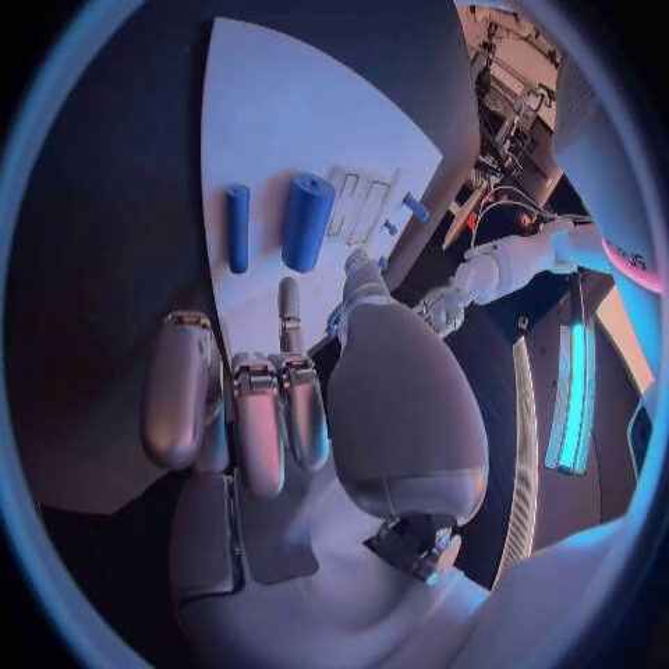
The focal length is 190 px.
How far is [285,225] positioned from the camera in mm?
149

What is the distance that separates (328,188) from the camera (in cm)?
11.9

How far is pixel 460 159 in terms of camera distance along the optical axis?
1.114 feet

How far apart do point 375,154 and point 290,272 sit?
0.451 ft

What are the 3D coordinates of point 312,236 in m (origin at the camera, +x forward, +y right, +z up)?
(0.134, -0.013, 0.059)

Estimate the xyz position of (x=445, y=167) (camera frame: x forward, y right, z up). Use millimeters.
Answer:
(311, 256, 297)

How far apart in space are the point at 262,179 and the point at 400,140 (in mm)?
170

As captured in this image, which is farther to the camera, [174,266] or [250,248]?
[250,248]

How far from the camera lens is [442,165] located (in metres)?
0.291

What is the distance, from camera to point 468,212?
4.112 ft

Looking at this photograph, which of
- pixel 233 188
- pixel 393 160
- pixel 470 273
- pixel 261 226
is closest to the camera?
pixel 233 188

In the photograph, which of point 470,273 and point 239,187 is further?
point 470,273

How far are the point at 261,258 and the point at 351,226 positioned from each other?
10.2cm

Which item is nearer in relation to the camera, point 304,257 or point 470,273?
point 304,257

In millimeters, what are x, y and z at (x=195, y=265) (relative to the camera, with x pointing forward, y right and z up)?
(112, -97, 40)

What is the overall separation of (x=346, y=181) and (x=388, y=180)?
100mm

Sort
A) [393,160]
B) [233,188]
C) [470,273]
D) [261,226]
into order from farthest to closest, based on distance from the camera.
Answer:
1. [470,273]
2. [393,160]
3. [261,226]
4. [233,188]

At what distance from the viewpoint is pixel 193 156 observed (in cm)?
6.7

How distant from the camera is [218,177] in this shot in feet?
0.278

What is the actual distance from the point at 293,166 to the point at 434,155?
284 mm

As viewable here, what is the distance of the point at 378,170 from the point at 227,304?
0.646 feet

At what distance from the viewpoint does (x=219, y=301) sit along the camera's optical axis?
0.147 meters

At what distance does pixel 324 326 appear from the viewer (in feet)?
1.310
